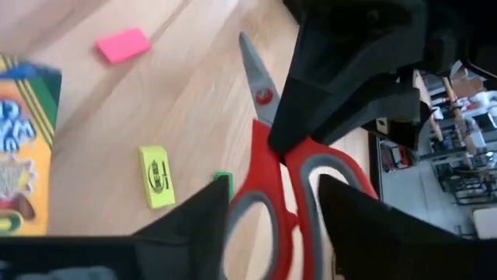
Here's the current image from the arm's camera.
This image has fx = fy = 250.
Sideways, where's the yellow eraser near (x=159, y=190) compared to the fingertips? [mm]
Left: 80mm

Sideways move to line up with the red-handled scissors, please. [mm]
Right: 18mm

